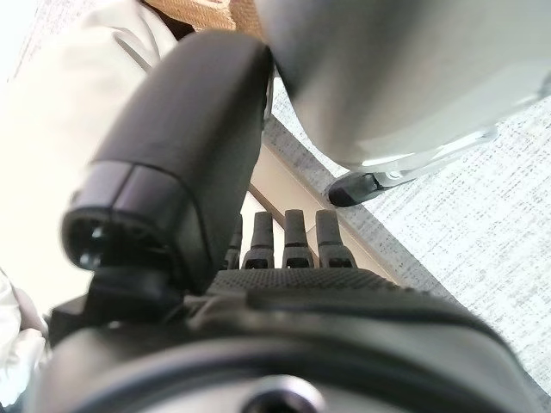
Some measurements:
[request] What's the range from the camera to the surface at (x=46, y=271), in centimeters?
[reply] Its depth is about 36.9 cm.
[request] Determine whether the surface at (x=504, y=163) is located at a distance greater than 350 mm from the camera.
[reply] Yes.
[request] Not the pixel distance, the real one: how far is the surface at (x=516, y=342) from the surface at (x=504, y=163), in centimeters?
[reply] 40.4 cm
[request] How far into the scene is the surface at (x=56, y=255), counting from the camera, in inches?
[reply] It's 14.3 in away.
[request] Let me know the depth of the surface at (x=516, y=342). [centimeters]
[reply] About 57.1 cm.
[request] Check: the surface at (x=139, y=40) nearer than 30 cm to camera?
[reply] No.
